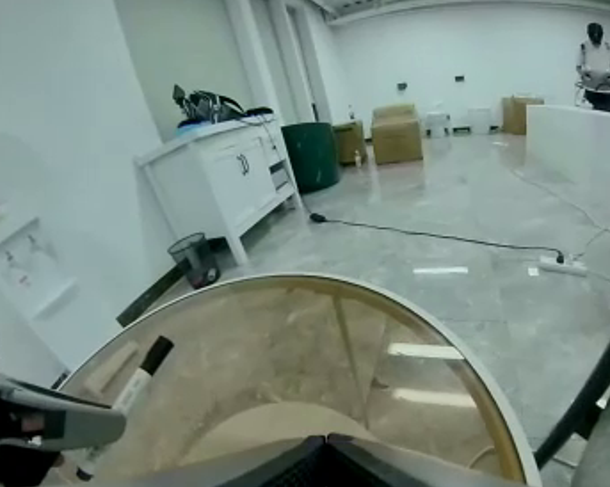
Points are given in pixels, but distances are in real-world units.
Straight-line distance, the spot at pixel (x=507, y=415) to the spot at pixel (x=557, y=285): 40 inches.
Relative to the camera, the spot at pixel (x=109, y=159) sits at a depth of 55 inches.
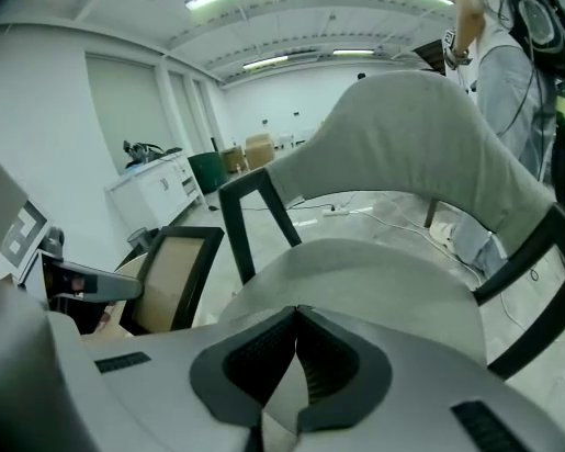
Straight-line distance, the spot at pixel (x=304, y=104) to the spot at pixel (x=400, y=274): 235 inches.
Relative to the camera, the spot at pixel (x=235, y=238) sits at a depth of 12 inches.
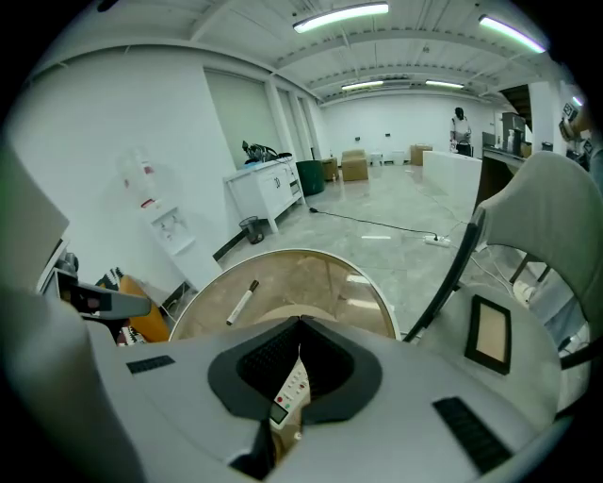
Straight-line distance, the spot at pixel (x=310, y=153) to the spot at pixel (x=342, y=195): 84 inches.
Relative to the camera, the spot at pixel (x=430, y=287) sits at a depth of 26 inches.
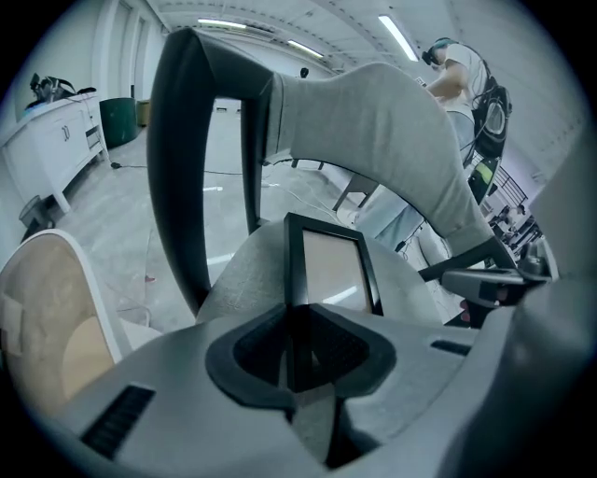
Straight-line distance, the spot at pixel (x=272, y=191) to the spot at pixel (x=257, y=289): 39 inches.
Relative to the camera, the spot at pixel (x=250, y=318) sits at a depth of 3 inches.
